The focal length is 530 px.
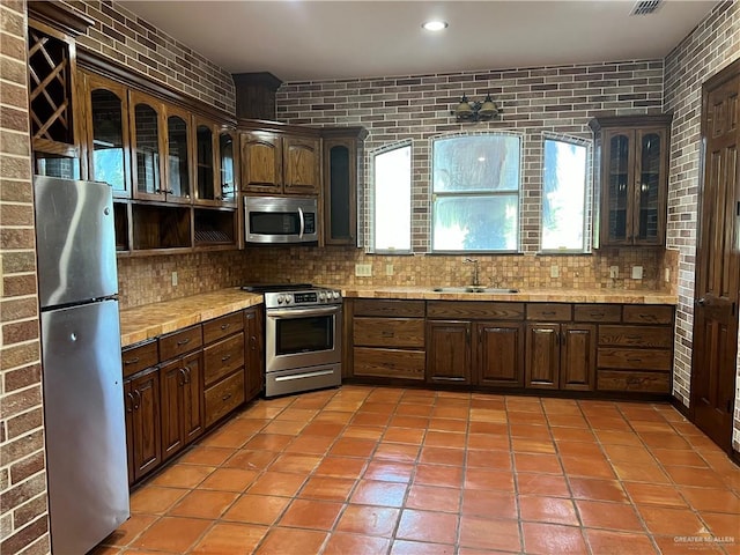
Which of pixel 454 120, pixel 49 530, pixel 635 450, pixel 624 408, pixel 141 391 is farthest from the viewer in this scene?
pixel 454 120

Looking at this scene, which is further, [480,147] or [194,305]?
[480,147]

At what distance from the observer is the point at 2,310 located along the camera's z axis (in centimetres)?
180

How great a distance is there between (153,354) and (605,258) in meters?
3.83

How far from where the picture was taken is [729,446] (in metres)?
3.25

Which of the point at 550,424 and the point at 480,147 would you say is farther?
the point at 480,147

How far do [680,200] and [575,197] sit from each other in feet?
2.99

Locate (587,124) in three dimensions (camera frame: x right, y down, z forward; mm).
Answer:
(1933, -1359, 4738)

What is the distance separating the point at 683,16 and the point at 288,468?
3950mm

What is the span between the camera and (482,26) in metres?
3.81

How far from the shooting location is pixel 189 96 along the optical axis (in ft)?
12.3

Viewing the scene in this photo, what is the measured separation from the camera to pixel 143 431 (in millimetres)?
2852

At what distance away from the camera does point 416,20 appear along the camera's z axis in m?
3.71

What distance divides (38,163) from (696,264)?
4126 mm

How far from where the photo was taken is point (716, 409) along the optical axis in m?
3.44

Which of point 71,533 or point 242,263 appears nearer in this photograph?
point 71,533

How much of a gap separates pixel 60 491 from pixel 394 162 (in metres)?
3.94

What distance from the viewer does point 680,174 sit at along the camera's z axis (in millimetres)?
4164

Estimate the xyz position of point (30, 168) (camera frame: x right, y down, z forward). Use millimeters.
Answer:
(-1215, -391, 1912)

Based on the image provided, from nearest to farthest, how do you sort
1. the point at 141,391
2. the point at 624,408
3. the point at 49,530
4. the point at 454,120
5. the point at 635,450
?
the point at 49,530 < the point at 141,391 < the point at 635,450 < the point at 624,408 < the point at 454,120

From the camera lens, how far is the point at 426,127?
5039mm

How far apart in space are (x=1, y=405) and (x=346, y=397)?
9.71ft

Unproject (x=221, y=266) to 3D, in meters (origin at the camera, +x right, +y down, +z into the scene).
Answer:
(-1.37, -0.10, 4.93)
